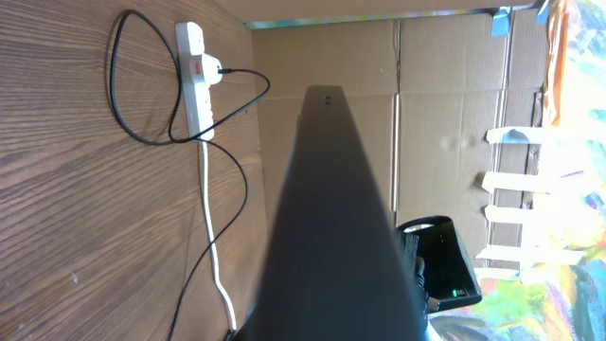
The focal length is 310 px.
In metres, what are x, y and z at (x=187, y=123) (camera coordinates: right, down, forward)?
(-0.212, -0.088, 0.563)

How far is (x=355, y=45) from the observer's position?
93.5 cm

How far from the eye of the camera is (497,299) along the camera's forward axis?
3.509 ft

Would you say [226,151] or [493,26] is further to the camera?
[493,26]

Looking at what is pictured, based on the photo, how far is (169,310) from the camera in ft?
1.615

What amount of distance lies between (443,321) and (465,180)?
21.02 inches

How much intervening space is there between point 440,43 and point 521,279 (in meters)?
0.834

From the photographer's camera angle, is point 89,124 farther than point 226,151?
No

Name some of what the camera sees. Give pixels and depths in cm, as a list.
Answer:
- red switch (197, 67): 52.8 cm

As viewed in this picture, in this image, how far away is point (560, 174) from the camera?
938mm

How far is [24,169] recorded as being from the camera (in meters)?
0.275

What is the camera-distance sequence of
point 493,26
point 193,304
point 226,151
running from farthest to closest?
point 493,26 > point 226,151 > point 193,304

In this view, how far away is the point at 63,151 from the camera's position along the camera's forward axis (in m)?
0.314

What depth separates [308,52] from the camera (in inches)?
37.78

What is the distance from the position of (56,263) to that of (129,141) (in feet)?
0.560

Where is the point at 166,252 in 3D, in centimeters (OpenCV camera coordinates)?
(-22.0, 12.9, 48.9)

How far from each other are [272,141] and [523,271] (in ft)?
3.139

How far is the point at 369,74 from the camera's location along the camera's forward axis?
0.946 metres
